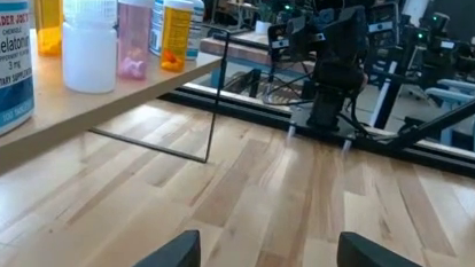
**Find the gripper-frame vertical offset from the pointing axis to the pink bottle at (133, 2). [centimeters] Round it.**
The gripper should go 9 centimeters up.

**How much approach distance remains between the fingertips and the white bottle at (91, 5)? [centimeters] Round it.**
About 15 centimeters along the axis.

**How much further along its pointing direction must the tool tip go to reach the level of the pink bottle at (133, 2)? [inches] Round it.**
Looks like 8 inches.

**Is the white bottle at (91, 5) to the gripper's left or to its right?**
That's left.

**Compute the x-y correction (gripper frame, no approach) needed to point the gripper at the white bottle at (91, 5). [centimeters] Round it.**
It's 10 centimeters left and 8 centimeters up.

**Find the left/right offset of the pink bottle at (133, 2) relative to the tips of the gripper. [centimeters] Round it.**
Something like 9 centimeters left.

